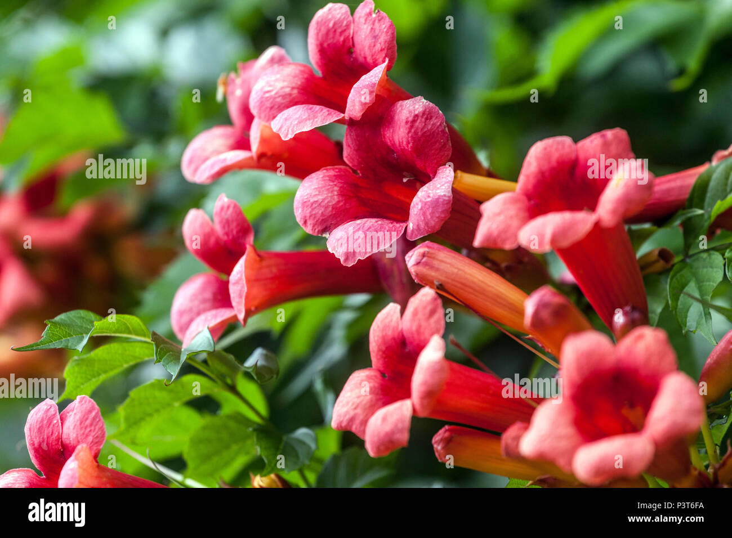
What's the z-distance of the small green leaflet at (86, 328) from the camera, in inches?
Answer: 12.8in or so.
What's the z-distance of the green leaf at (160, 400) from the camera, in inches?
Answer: 14.0in or so.
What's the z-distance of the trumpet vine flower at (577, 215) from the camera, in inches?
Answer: 10.4in or so.
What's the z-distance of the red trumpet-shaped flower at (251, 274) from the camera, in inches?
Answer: 13.5in or so.
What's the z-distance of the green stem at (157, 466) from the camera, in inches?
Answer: 13.6in or so.
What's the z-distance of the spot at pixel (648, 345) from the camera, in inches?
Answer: 10.0in or so.
